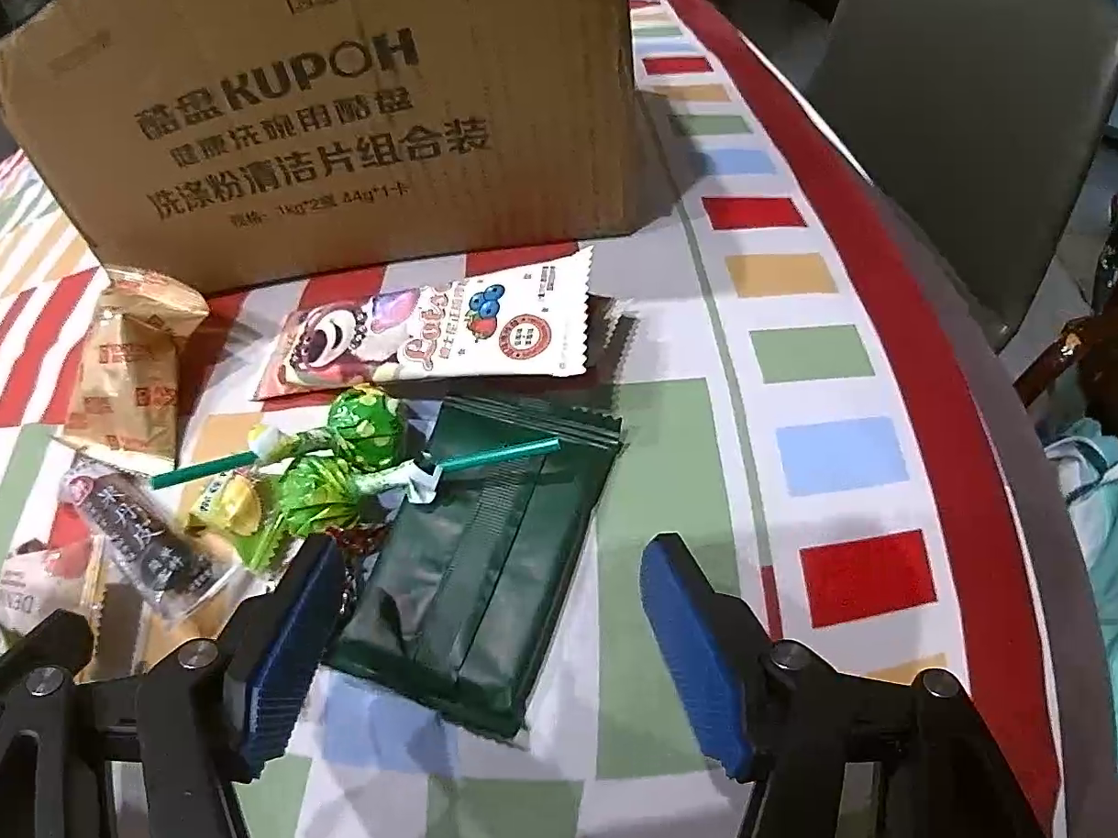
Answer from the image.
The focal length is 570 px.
Imagine arms parked at each side of the frame. Which arm, right or left, would need to stretch more to reach the cardboard box near (380, 58)?

right

Would pulling the cardboard box near (380, 58) to the right bring it closer to the centre of the photo?

yes

